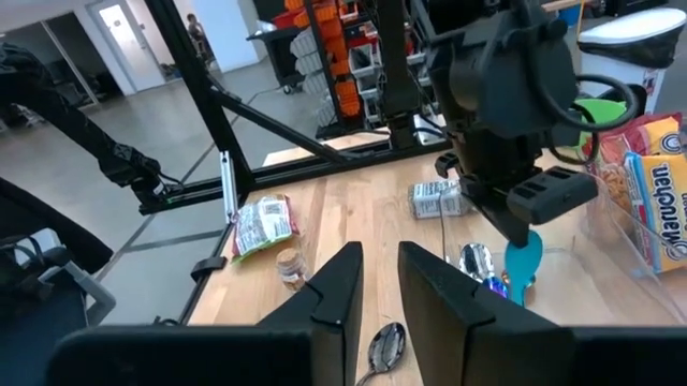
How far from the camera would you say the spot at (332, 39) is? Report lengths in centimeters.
The camera is 241.9 centimeters from the spot at (332, 39).
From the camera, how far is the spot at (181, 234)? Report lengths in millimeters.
Maybe 2395 millimeters.
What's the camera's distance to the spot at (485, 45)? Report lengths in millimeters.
That's 214 millimeters.
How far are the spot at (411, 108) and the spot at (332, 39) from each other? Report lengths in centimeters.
About 199.0 centimeters, straight-line.
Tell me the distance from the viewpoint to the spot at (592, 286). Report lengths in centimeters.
Roughly 37.8 centimeters.
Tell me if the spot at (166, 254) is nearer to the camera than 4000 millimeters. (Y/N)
Y
